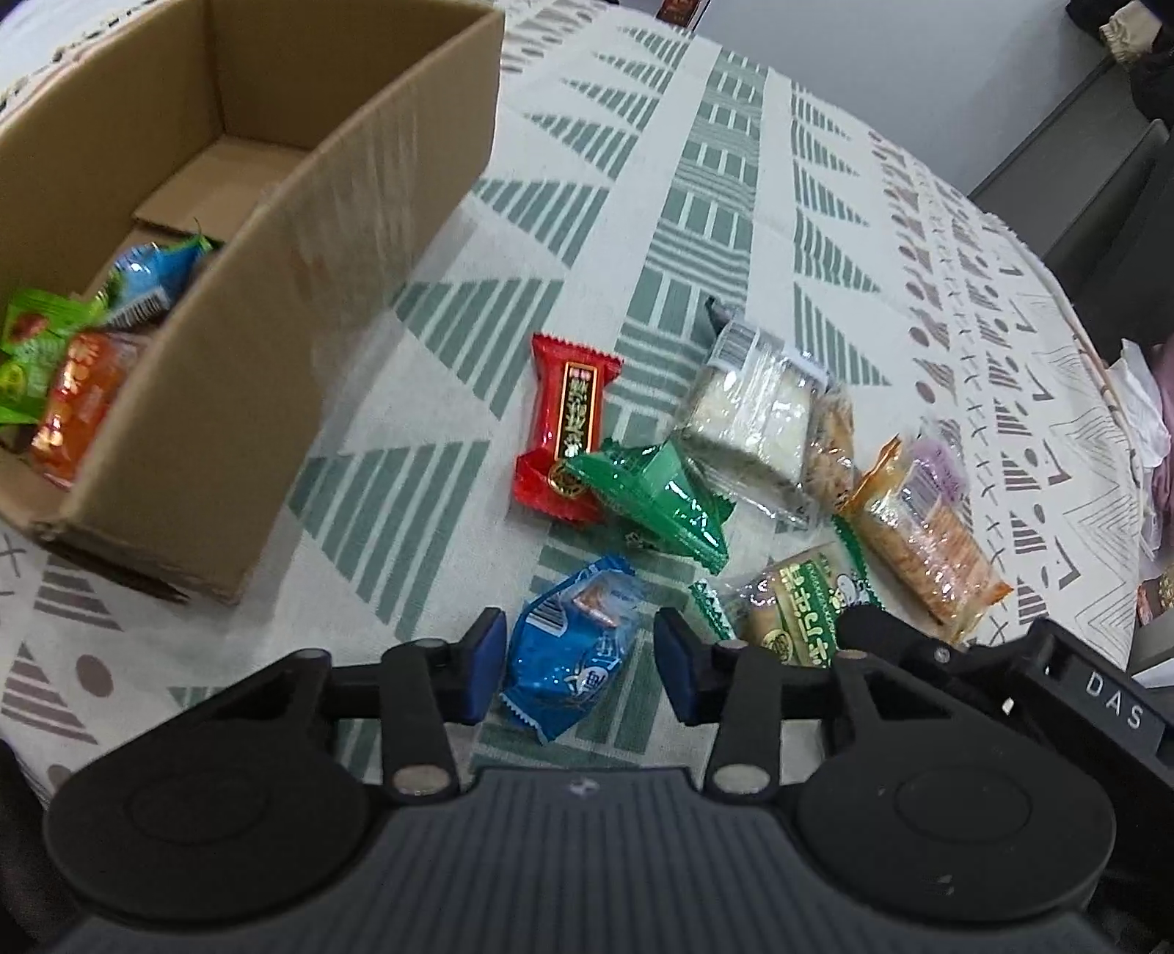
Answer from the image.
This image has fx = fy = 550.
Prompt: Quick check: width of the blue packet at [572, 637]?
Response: 3.1 cm

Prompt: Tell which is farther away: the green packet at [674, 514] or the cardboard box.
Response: the cardboard box

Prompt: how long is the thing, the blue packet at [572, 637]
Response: 5.1 cm

